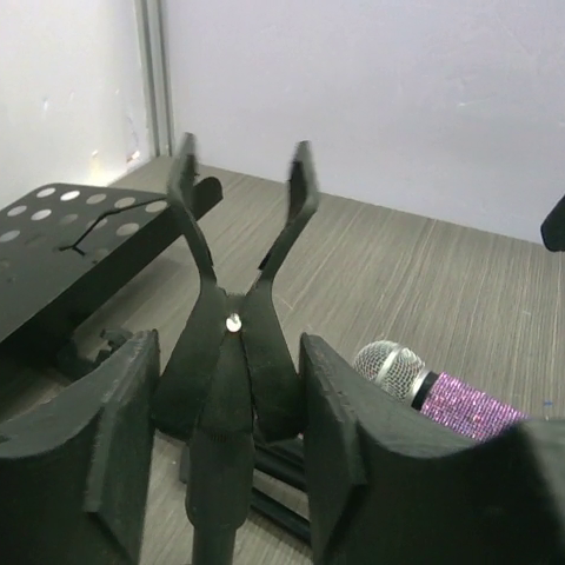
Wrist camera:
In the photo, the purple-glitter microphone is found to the right of the gripper.
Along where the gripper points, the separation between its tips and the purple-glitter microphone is 7.3 cm.
